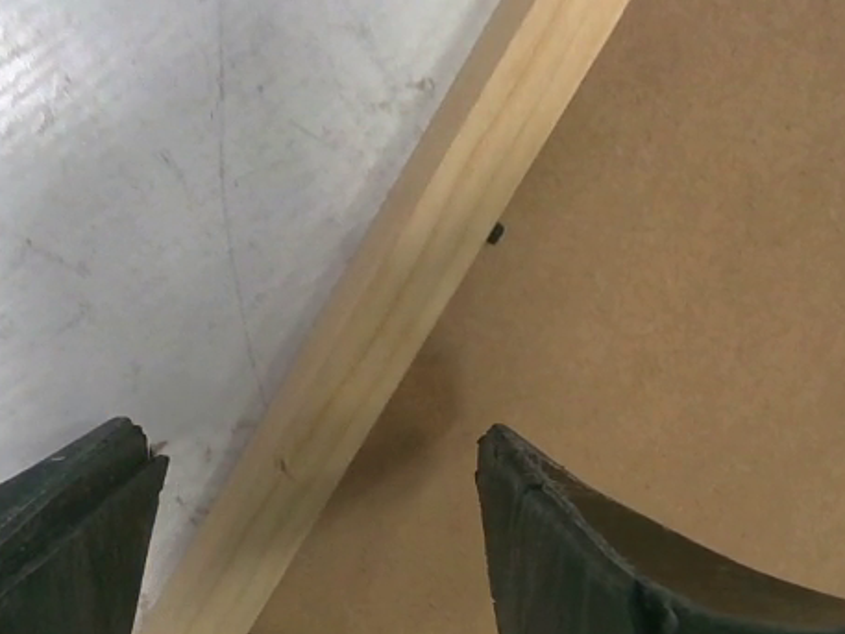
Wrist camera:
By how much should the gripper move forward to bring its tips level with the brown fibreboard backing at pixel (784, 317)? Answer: Looks like 3.6 centimeters.
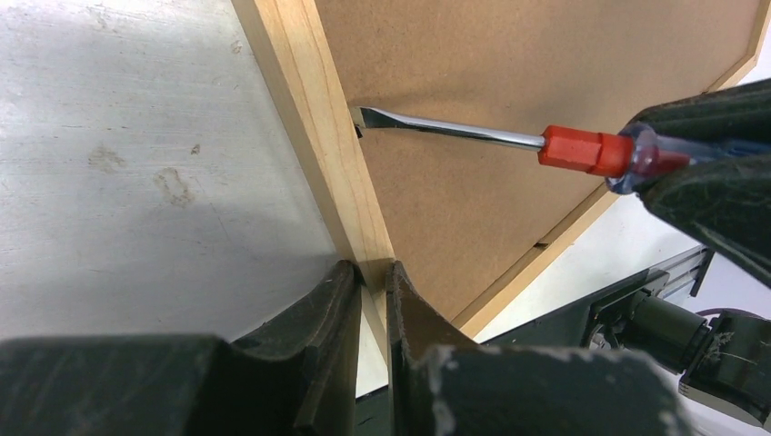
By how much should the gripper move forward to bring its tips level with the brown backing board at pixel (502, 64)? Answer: Looks like 7.1 centimeters.
